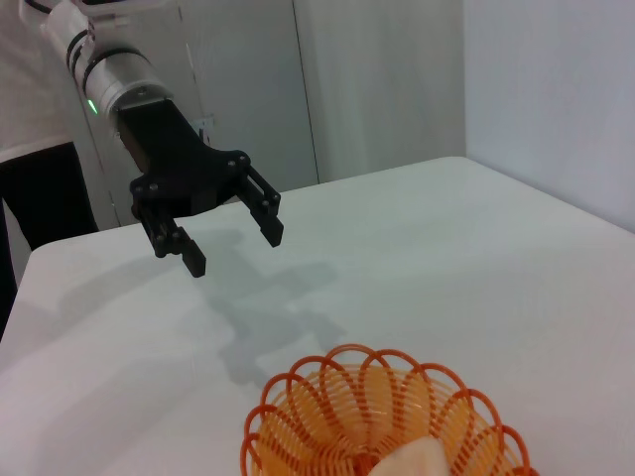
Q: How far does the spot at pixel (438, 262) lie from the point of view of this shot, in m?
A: 0.611 metres
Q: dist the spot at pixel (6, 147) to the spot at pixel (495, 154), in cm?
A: 96.7 centimetres
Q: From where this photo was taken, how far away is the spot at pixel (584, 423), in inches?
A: 15.3 inches
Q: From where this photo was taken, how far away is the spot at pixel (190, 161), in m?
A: 0.414 metres
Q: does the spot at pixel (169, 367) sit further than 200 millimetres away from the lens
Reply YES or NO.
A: YES
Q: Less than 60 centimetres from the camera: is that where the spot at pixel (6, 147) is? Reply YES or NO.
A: NO
